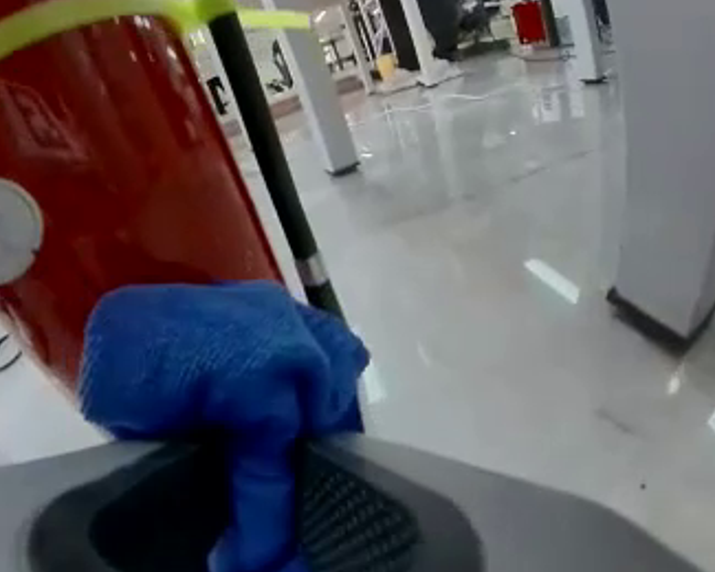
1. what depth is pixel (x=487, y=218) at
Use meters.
Roughly 0.31 m.
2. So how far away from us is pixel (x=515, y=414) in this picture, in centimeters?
Its depth is about 15 cm.
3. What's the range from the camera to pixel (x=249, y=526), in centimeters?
Its depth is about 9 cm.
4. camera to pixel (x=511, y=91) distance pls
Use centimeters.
About 86 cm.
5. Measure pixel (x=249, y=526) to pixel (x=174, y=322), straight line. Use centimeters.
About 7 cm.
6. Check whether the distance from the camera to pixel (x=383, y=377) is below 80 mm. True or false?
false
